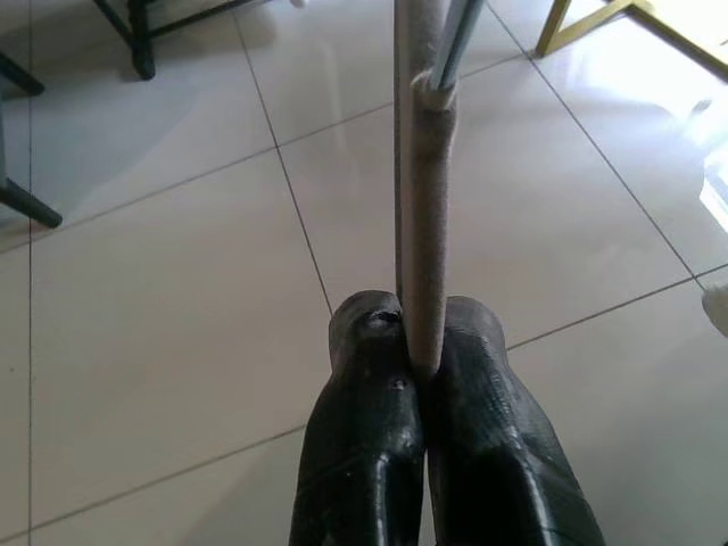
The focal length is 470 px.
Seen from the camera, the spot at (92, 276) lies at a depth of 870 millimeters.
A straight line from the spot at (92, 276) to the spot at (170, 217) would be 182 millimeters long.
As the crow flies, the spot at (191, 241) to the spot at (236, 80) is 404 millimeters.
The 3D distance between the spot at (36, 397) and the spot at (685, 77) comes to 1320 millimeters.
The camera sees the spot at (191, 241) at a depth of 862 millimeters.
